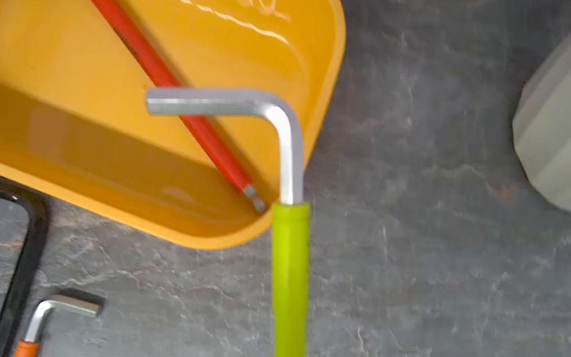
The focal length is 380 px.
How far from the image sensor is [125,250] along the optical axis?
24.8 centimetres

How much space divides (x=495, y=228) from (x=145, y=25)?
0.272 meters

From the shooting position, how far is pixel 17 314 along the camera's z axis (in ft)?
0.766

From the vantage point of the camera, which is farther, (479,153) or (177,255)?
(479,153)

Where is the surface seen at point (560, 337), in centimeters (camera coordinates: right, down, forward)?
(18.6, 10.1, 25.2)

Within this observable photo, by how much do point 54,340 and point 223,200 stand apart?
0.454 ft

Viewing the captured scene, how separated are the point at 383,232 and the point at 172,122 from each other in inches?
6.21

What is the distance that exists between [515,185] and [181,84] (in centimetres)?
23.9

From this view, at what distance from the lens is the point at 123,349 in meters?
0.237

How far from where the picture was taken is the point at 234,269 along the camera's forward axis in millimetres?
249

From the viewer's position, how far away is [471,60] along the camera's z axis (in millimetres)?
284

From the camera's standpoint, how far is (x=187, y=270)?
9.73 inches

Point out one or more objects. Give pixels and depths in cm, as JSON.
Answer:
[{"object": "bare silver bend", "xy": [288, 143], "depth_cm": 8.0}, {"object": "red-sleeved hex key", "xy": [148, 61], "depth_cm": 25.6}]

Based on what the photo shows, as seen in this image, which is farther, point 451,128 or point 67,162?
point 451,128

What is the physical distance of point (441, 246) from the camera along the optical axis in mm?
259

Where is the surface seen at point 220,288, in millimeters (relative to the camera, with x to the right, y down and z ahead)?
(-43, 69, 246)

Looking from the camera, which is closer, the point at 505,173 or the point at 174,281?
the point at 174,281

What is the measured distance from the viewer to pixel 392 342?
24.6 centimetres
